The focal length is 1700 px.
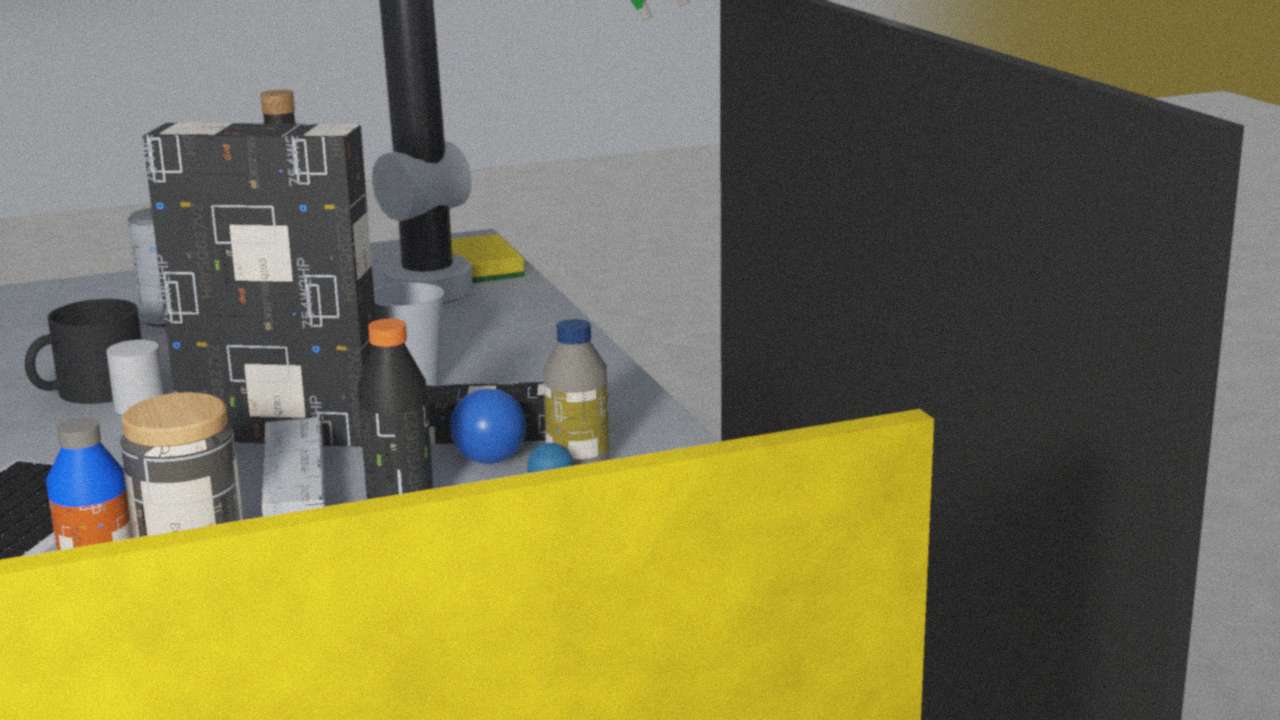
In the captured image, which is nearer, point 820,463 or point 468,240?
point 820,463

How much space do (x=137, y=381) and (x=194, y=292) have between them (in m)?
0.157

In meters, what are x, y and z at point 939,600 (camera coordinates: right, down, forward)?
(0.333, 0.268, 1.888)

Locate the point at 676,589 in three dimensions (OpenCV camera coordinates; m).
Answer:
(0.025, 0.156, 1.149)

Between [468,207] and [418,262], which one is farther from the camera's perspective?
[468,207]

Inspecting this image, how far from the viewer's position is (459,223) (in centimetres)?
558.6

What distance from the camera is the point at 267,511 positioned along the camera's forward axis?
1345mm

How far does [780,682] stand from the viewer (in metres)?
1.205

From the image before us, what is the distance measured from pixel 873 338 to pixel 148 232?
81.7 cm

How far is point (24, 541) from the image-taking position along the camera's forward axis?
1337 millimetres

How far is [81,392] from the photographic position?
5.431ft

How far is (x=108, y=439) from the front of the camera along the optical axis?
157.4cm

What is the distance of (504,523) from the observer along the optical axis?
1.087 meters

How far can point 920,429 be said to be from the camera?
117.7cm

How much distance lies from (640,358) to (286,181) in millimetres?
2903

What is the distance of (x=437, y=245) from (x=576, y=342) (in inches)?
20.45

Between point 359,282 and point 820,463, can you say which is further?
point 359,282

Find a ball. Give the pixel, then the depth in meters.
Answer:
[488,426], 1.466 meters
